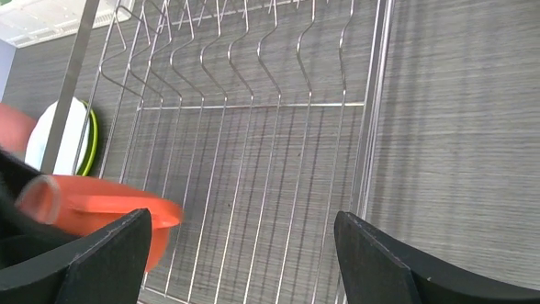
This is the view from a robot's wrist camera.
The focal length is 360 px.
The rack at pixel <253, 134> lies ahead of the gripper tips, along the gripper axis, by 0.19m.
